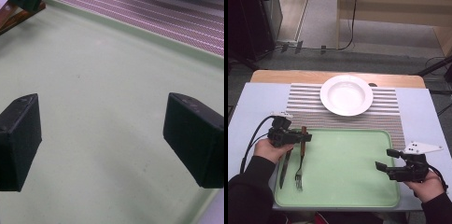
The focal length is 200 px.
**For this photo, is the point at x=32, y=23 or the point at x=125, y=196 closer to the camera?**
the point at x=125, y=196

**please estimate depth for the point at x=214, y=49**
about 22.9 cm

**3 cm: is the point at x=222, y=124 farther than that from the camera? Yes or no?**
yes

